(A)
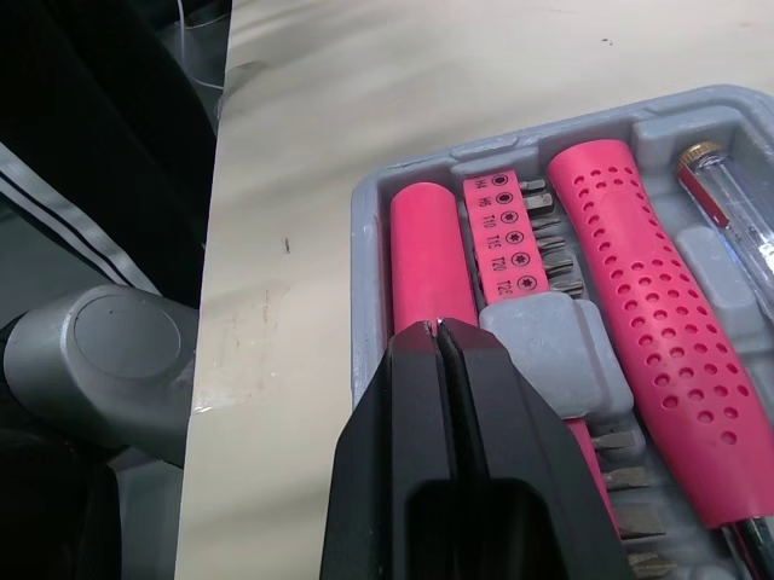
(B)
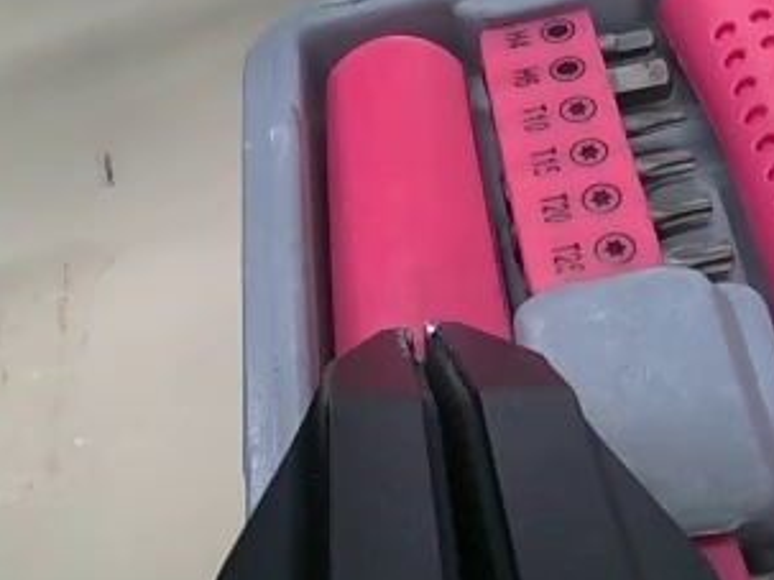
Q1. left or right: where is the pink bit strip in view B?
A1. right

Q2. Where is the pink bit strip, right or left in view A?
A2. right

